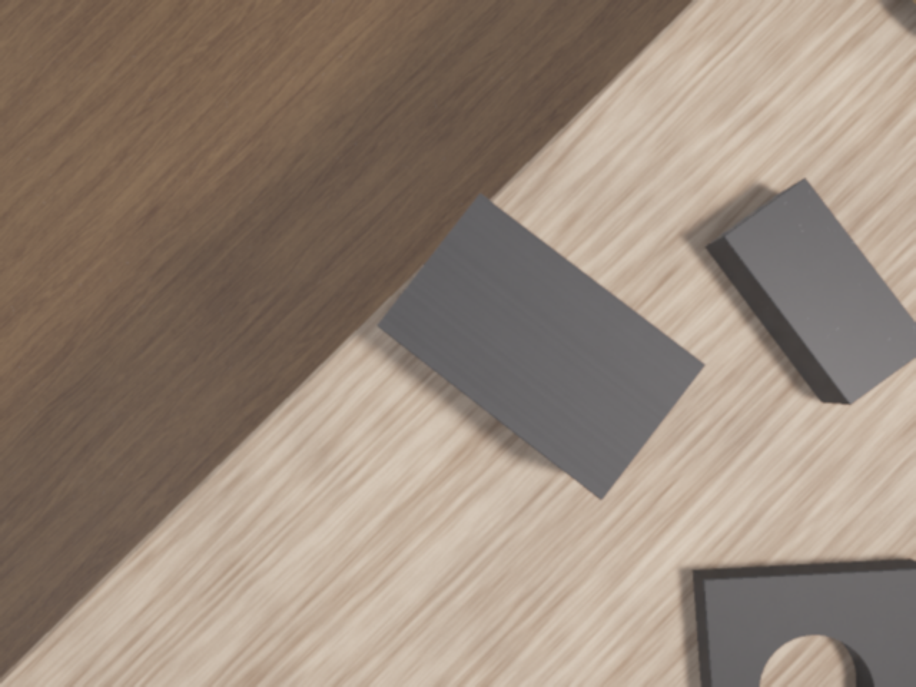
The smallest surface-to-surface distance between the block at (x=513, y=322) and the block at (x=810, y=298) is 4.5 cm.
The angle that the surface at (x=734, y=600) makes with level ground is 0 deg.
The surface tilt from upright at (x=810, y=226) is 90 deg.
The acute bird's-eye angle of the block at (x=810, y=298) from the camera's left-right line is 54 deg.
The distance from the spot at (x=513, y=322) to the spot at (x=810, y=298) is 12.4 cm.
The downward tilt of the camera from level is 87 deg.
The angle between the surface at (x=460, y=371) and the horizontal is 0 deg.
